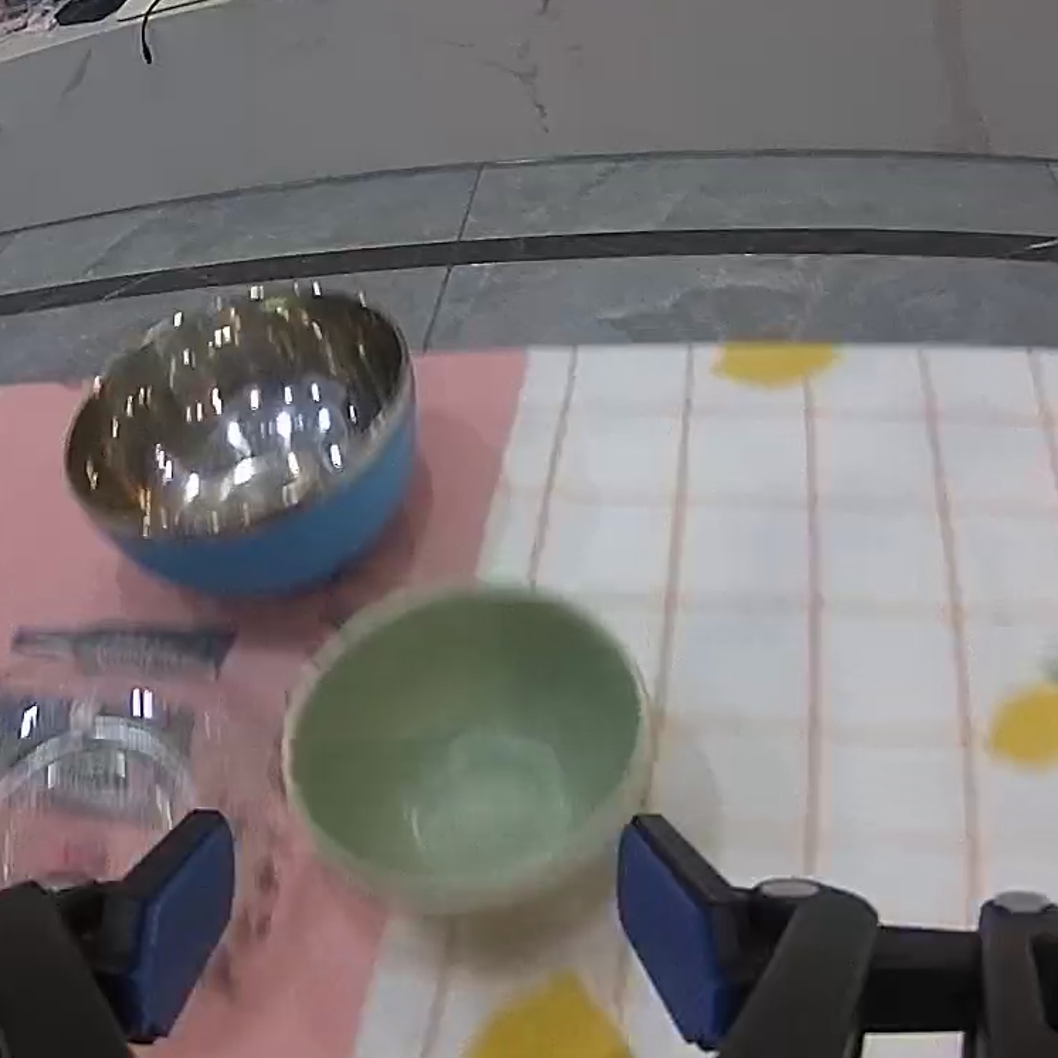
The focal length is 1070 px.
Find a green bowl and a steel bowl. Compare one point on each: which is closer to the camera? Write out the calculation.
Green bowl: pixel (464, 763), depth ≈ 32.0 cm
Steel bowl: pixel (244, 450), depth ≈ 40.4 cm
Depths: 32.0 < 40.4
Closer to the camera: green bowl
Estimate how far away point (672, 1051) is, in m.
0.261
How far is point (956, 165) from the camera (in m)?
1.198
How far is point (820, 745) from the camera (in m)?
0.309
